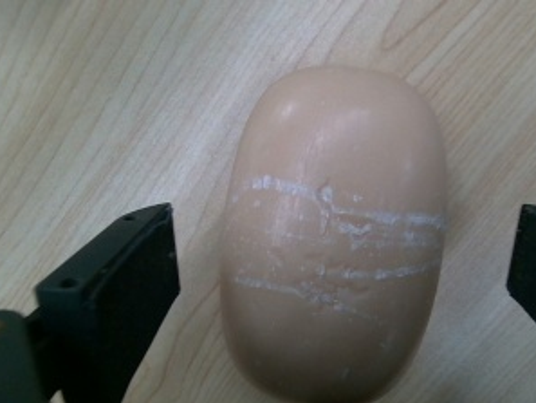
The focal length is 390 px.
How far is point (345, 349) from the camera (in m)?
0.096
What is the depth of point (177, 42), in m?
0.118
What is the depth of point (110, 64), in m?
0.120
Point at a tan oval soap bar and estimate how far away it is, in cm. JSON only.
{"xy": [332, 230], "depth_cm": 9.4}
